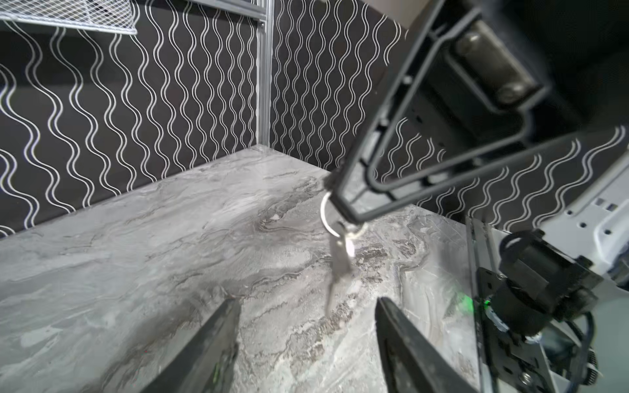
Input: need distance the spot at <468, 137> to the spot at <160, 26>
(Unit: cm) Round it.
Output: about 66 cm
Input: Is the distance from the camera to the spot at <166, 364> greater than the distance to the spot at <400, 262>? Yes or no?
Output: no
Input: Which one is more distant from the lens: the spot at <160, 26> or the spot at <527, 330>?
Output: the spot at <160, 26>
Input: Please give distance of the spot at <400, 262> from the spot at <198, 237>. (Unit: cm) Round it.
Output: about 40 cm
